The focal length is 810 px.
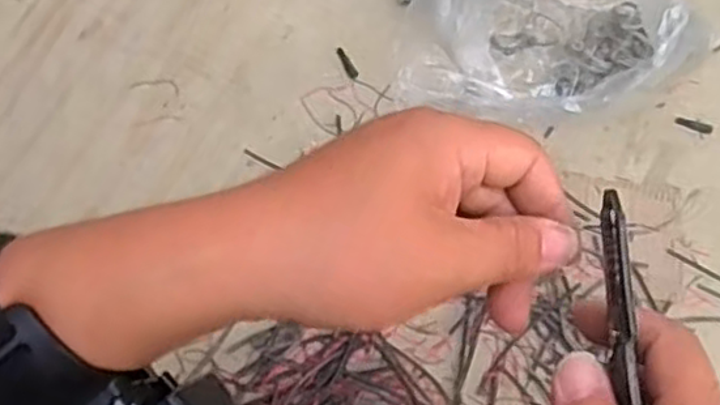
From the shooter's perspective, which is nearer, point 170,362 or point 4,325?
point 4,325

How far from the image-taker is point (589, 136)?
33.03 inches

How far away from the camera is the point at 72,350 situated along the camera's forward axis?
25.0 cm

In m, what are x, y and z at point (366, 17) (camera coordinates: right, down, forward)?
(0.008, -0.205, 0.887)

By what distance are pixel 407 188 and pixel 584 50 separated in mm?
651

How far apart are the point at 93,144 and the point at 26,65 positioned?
12.1 cm

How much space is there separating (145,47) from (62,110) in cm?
10.7

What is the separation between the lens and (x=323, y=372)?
2.522ft

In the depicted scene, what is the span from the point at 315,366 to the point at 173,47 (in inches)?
14.76

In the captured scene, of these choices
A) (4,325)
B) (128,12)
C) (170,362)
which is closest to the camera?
(4,325)

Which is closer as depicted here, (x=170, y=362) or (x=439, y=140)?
(x=439, y=140)

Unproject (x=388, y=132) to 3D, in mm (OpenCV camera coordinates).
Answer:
(10, -23, 266)

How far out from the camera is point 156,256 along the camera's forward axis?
24.3 cm

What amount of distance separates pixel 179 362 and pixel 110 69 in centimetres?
31.6

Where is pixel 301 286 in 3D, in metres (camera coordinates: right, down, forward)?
(-0.017, 0.025, 0.249)

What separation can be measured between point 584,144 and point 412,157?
0.622 metres

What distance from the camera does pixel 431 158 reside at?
0.849 ft

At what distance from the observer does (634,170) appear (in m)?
0.826

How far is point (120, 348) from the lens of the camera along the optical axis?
0.254 m

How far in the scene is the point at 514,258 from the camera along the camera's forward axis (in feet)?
0.901

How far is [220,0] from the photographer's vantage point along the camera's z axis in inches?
35.51

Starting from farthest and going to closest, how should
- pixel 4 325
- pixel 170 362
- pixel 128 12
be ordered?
pixel 128 12, pixel 170 362, pixel 4 325
